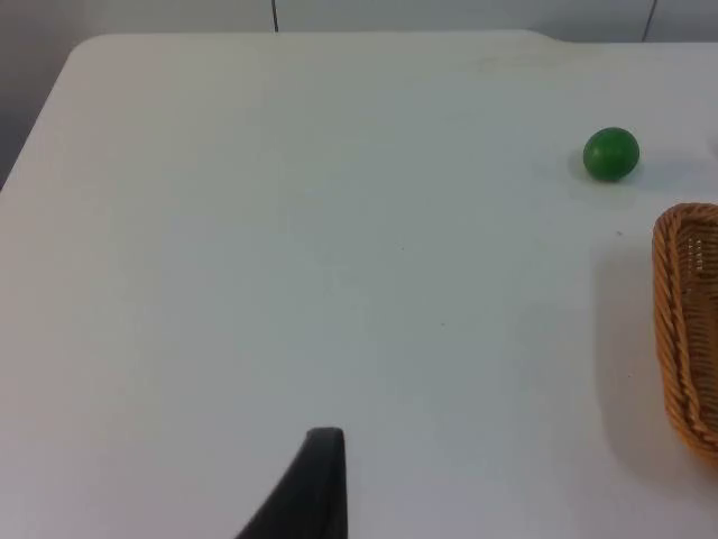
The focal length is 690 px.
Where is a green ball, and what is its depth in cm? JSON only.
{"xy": [611, 153], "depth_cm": 57.9}
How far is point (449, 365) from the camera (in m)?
0.474
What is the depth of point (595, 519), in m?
0.404
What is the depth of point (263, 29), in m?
0.791
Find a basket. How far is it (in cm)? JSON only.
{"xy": [687, 326], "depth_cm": 46.9}
